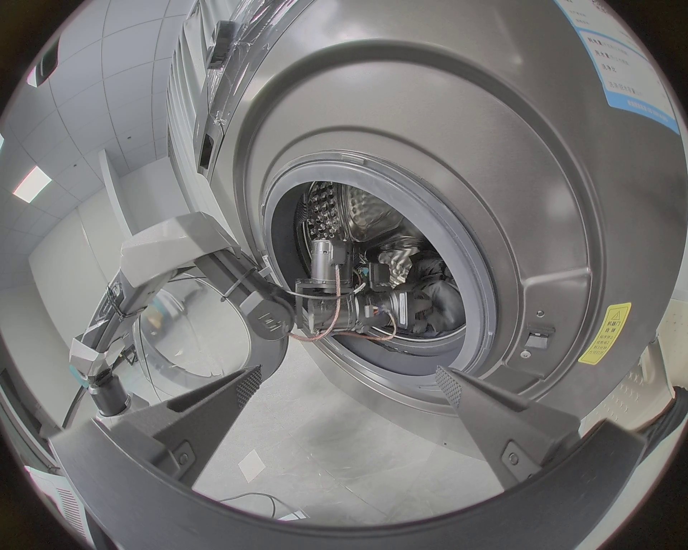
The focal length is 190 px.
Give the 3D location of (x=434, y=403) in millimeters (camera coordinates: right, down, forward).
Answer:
(138, 196, 230)

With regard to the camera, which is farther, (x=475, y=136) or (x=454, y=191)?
(x=454, y=191)

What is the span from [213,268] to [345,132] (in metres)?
0.193

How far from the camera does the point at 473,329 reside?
0.400 feet

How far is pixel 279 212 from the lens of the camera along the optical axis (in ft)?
0.742

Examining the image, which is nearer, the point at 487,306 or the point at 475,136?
the point at 475,136

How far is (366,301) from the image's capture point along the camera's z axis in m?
0.246

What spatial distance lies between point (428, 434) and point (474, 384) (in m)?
0.436

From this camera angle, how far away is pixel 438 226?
0.332 ft

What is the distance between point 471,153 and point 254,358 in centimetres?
49.4

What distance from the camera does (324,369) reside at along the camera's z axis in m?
0.533

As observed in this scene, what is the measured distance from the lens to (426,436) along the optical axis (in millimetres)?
342

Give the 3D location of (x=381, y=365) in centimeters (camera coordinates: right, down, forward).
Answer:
(6.3, 15.3, 29.3)

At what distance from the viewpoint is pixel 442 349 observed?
9.49 inches

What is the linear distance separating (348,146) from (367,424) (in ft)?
2.099

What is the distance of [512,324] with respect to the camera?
10.2 centimetres

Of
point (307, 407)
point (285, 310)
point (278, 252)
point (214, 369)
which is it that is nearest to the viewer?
point (285, 310)

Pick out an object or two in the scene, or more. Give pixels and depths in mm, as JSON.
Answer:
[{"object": "dark cloth", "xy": [444, 297], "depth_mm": 289}]
